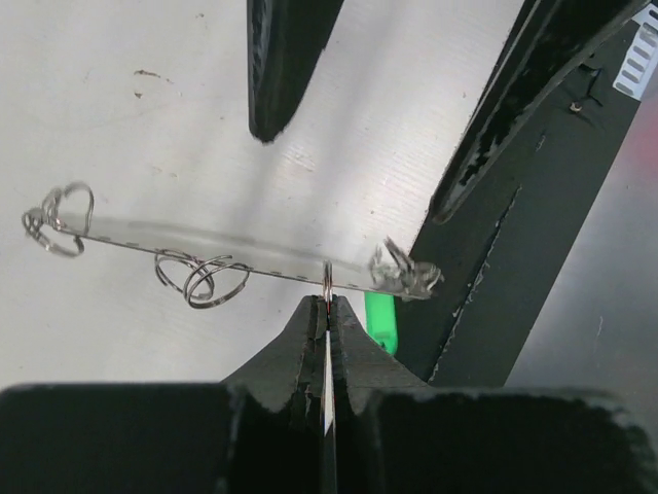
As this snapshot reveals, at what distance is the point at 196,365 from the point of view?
13.67 inches

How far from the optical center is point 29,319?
1.078 feet

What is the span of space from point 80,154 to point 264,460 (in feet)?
1.097

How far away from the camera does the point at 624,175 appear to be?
373mm

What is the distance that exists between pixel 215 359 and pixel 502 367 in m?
0.240

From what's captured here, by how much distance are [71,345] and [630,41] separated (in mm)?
502

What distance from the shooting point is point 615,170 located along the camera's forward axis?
14.64 inches

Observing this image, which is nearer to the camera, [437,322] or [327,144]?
[327,144]

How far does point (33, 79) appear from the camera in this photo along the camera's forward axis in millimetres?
309

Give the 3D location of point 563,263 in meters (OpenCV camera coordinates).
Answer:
(0.200, 0.014, 0.376)

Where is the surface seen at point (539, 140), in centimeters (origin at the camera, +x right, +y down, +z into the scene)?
(17.1, -8.6, 35.9)

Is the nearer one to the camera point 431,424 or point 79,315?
point 431,424

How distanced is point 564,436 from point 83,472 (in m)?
0.033

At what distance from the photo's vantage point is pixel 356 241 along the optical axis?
351mm

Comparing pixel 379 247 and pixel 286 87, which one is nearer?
pixel 286 87

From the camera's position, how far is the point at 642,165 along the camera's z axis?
374 millimetres

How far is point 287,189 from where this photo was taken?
1.113ft
